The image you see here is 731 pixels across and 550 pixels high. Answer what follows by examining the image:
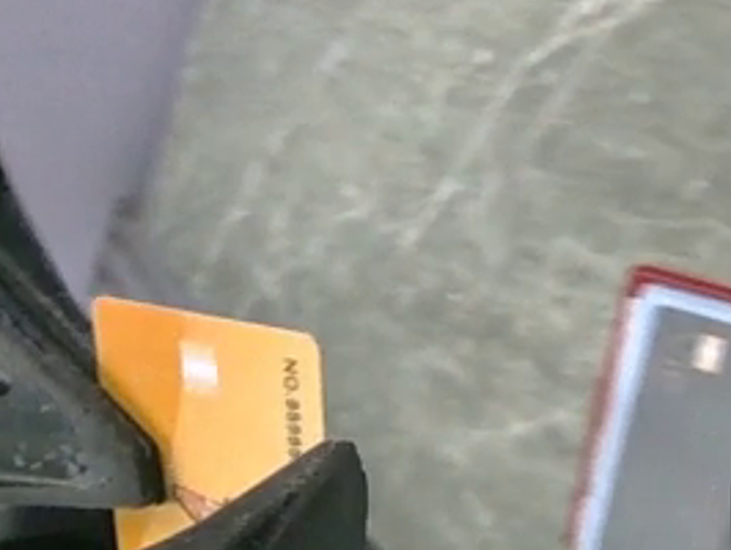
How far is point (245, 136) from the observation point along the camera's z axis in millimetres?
647

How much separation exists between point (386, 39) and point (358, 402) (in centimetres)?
17.3

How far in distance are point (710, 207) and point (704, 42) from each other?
0.058m

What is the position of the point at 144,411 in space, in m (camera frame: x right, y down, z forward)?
(-0.039, 0.025, 0.209)

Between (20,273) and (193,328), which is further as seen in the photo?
(20,273)

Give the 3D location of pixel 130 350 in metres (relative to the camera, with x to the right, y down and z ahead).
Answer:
(-0.041, 0.014, 0.208)

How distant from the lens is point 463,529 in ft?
1.408

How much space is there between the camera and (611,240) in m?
0.381

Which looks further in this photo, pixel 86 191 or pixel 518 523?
pixel 86 191

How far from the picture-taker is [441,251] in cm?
46.9

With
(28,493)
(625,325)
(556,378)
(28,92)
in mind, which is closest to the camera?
(28,493)

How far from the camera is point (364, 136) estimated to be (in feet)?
1.762

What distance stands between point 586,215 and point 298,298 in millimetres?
213

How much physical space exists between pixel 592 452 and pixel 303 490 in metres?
0.262

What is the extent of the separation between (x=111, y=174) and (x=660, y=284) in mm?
512

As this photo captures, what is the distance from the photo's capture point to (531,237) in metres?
0.418

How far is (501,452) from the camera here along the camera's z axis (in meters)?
0.415

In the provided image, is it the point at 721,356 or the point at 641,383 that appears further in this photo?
the point at 641,383

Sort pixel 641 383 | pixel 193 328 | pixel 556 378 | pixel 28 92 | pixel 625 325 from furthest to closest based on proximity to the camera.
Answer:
1. pixel 28 92
2. pixel 556 378
3. pixel 625 325
4. pixel 641 383
5. pixel 193 328

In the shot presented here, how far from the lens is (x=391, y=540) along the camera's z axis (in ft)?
1.544

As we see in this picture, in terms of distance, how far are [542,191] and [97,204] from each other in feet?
1.451

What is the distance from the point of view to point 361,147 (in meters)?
0.538

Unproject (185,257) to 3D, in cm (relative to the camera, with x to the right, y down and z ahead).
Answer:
(-10.6, -1.0, 69.7)
